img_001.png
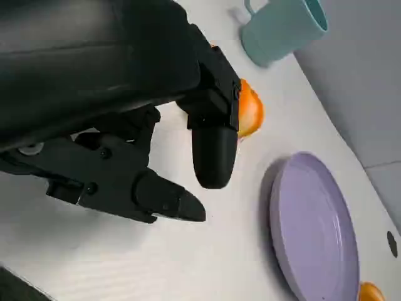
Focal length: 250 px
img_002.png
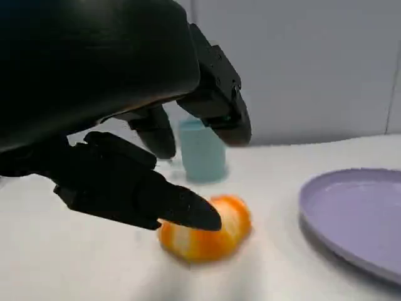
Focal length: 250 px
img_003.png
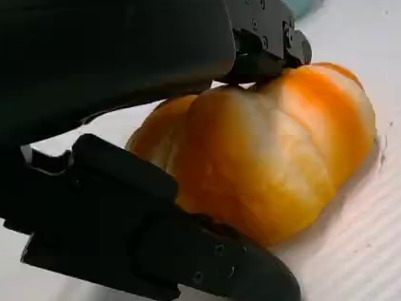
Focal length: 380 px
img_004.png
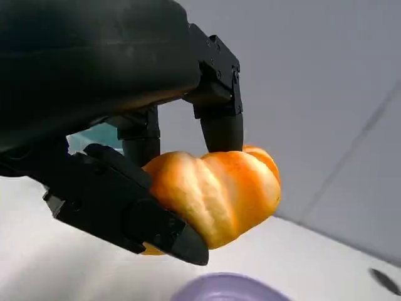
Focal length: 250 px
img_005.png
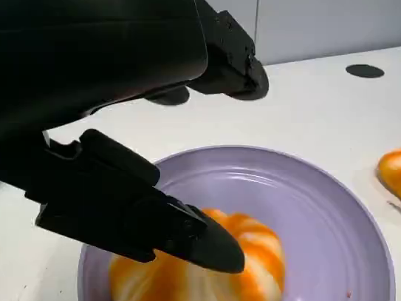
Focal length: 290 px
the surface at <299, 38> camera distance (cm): 48.8
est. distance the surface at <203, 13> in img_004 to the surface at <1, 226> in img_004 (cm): 39.5
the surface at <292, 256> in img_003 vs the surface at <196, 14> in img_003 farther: surface at <292, 256> in img_003
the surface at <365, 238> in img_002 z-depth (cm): 23.7
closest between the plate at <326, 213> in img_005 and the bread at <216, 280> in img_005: bread
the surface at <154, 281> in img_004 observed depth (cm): 25.7
